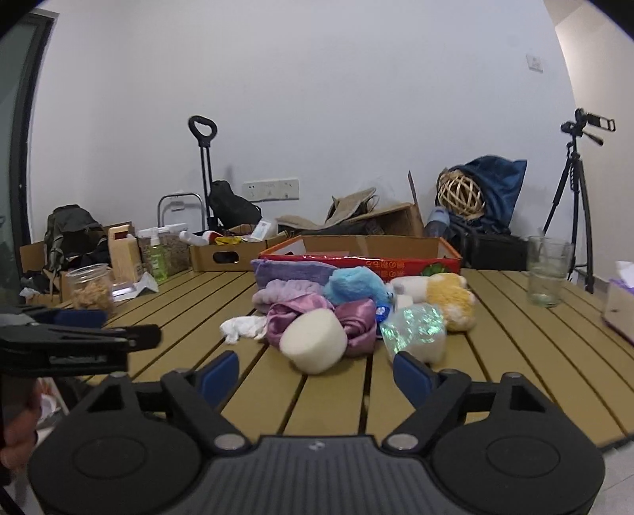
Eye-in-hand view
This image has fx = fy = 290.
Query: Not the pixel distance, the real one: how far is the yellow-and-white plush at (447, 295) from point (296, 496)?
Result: 33.2 cm
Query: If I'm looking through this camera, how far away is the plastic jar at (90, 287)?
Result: 39.3 cm
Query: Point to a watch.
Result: no watch in view
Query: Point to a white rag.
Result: (241, 329)
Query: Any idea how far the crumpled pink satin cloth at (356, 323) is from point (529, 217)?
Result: 121.6 cm
